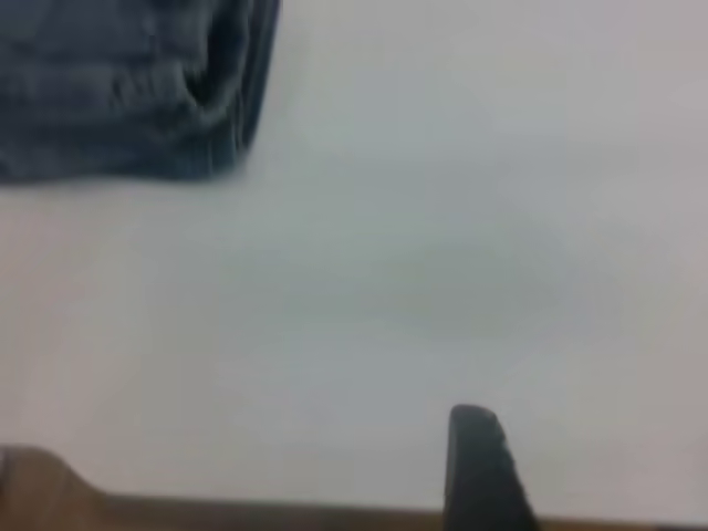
1. Is it the spot at (17, 77) or the spot at (668, 250) that's closer to the camera?
the spot at (668, 250)
2. How far are the spot at (691, 326) and the spot at (169, 419) from each other?
12.3 inches
3. i need the depth for the spot at (456, 45)
19.0 inches
4. From this vantage point, how far off is the spot at (362, 126)?
18.5 inches
5. In this picture, how far from the camera is the spot at (691, 326)?
15.5 inches
6. Of the spot at (365, 76) and the spot at (169, 419), which sits deeper in the scene?
the spot at (365, 76)
